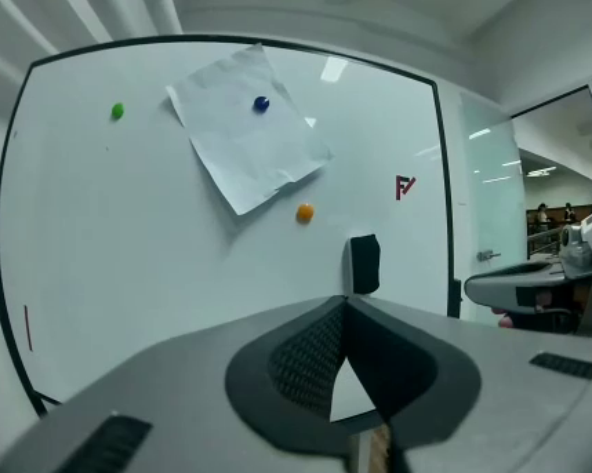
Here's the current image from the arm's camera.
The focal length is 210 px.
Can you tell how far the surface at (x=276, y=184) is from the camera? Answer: 36.3 centimetres
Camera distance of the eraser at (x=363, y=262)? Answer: 38.2 centimetres
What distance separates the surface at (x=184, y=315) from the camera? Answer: 38.0 centimetres
